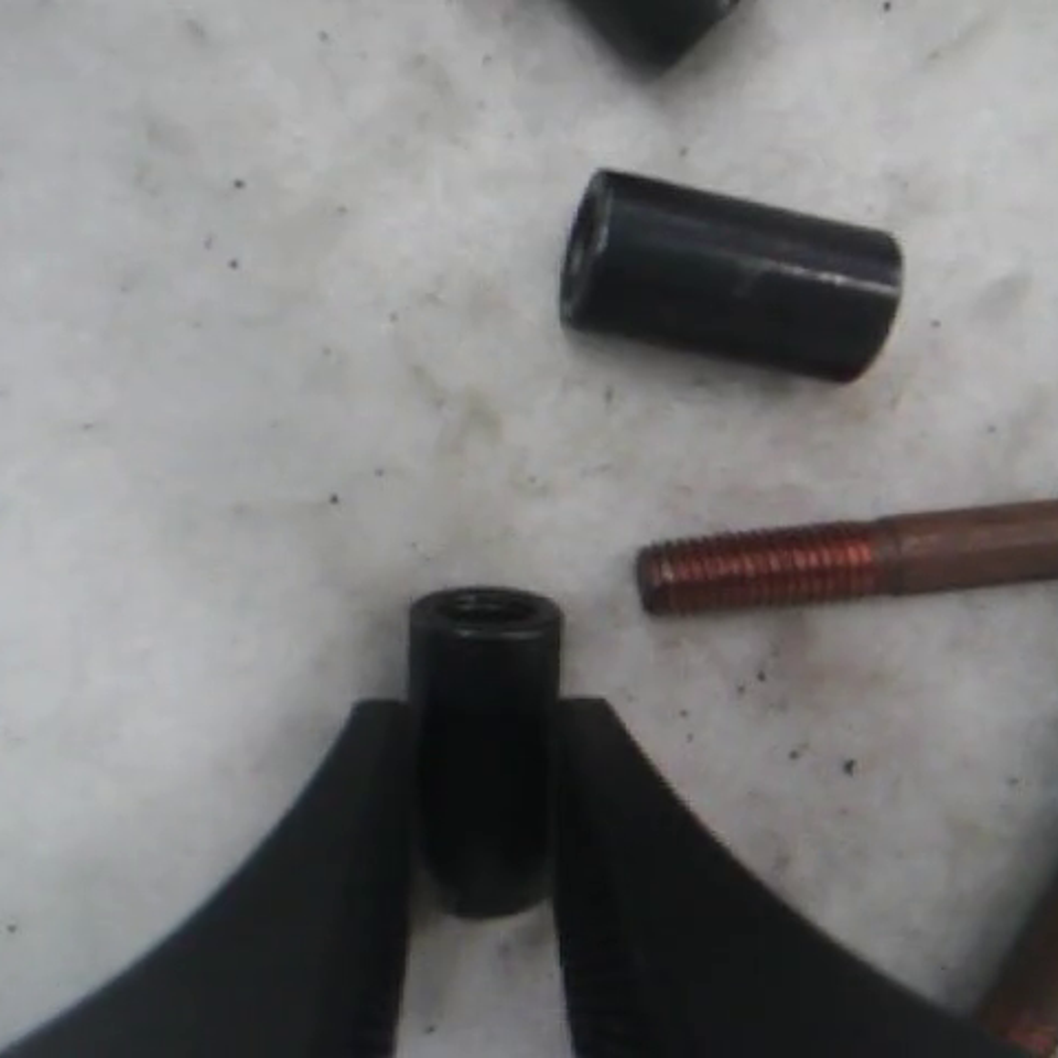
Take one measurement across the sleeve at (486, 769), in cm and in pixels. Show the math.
Actual size: about 3.6 cm
Opposite edges: (486, 587), (486, 918)
Size in the image = 918 - 587 = 331 px
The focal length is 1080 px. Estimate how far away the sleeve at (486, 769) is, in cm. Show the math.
Distance from the camera = focal length * actual size / size in the image = 1080 * 3.6 / 331 = 11.7 cm
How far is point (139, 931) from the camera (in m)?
0.132
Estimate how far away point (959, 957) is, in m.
0.143
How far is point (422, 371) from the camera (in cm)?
12.7
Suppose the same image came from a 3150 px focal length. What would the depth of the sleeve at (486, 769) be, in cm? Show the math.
Distance from the camera = focal length * actual size / size in the image = 3150 * 3.6 / 331 = 34.3 cm
